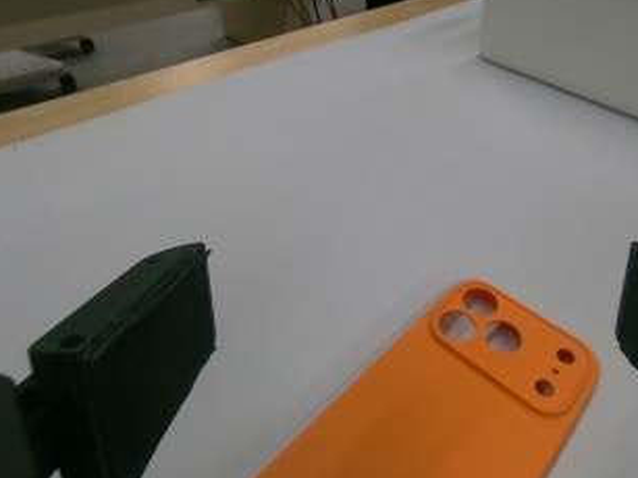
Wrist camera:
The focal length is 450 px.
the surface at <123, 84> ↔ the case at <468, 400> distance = 42.2 centimetres
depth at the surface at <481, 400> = 17.7 centimetres
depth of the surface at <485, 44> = 41.7 centimetres
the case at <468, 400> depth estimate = 17.8 centimetres
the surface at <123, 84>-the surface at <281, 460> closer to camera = the surface at <281, 460>
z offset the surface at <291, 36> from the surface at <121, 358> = 45.7 centimetres
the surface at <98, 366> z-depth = 6.5 centimetres
